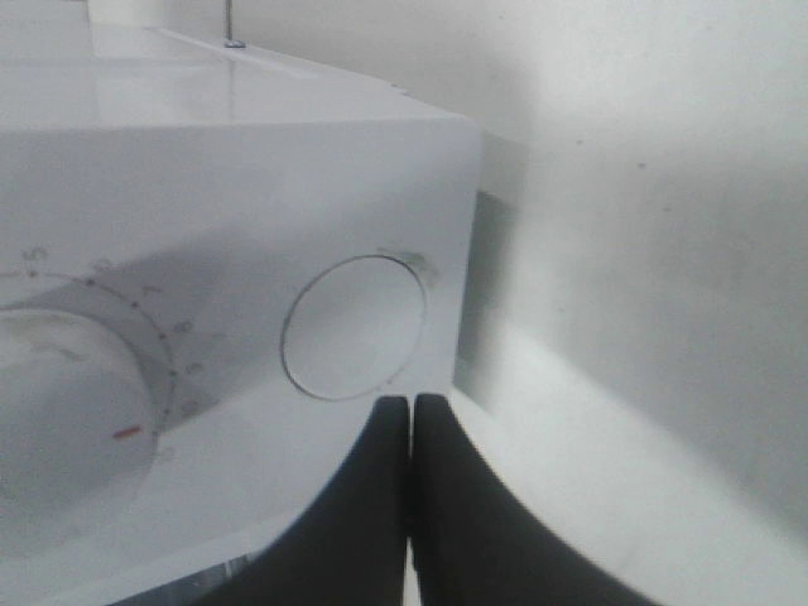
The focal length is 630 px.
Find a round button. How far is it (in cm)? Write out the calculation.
Pixel: (355, 328)
Endpoints: (318, 399), (390, 256)
Span in the image = √((390 − 318)² + (399 − 256)²) = 160 px
Actual span ≈ 3.5 cm
Distance from the camera = focal length × actual span / span in the image = 630 × 3.5 / 160 = 13.8 cm
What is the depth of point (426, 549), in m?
0.092
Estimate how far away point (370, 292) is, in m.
0.134
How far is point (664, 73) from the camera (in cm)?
11.5
